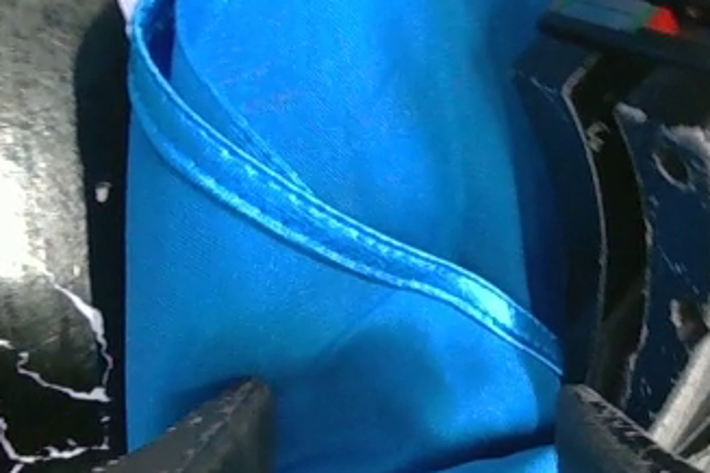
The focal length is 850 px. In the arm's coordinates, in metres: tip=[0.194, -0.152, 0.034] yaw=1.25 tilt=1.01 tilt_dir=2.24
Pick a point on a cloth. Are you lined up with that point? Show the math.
Cloth: pixel (320, 18)
Where the gripper would land if lowered vertically: (373, 394)
Offset right in the image ≈ -0.005 m
Offset up in the image ≈ 0.070 m
Image right, in the arm's axes = (cos(yaw), sin(yaw)) = (cos(1.25), sin(1.25)) = (0.315, 0.949)
Image up, in the arm's axes = (-sin(yaw), cos(yaw)) = (-0.949, 0.315)
Move = offset right * image right + offset up * image up = -0.005 * (0.315, 0.949) + 0.070 * (-0.949, 0.315) = (-0.068, 0.017) m
Goal = tip + move = (0.194, -0.152) + (-0.068, 0.017) = (0.126, -0.135) m
Distance to move = sqrt((-0.068)^2 + 0.017^2) = 0.070 m
Lined up (within 0.02 m)? 0.070 >= 0.02, so no
